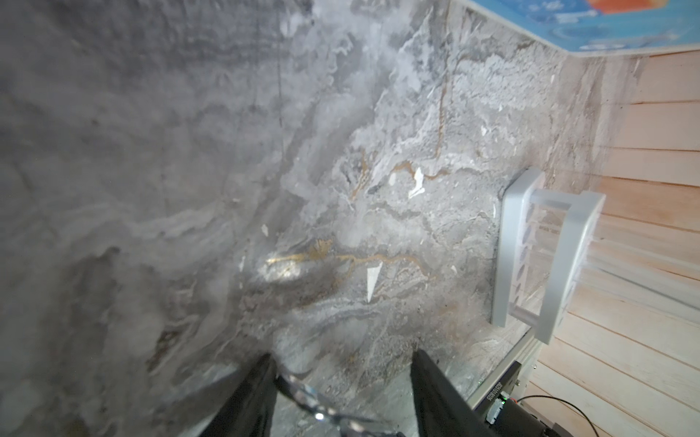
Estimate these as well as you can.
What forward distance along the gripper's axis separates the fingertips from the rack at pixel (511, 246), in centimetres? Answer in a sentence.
The forward distance from the fingertips along the gripper's pointing direction to the rack at pixel (511, 246) is 11.3 centimetres.
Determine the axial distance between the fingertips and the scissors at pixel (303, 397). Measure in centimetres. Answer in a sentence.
Along where the gripper points, the separation between its tips and the scissors at pixel (303, 397) is 0.7 centimetres.
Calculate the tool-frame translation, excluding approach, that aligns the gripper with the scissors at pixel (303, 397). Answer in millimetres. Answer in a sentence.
To line the gripper up with the scissors at pixel (303, 397) in its own frame, it should move 17 millimetres left and 29 millimetres down.
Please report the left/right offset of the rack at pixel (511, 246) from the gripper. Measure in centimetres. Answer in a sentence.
The sideways correction needed to align the end effector with the rack at pixel (511, 246) is 14.3 centimetres right.
